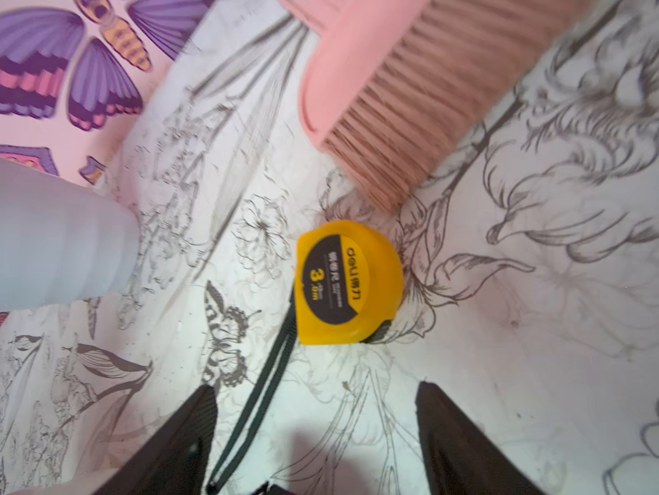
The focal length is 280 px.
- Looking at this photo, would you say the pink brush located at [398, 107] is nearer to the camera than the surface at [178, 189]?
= yes
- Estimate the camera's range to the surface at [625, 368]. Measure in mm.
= 100
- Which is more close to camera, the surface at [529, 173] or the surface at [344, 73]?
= surface at [529, 173]
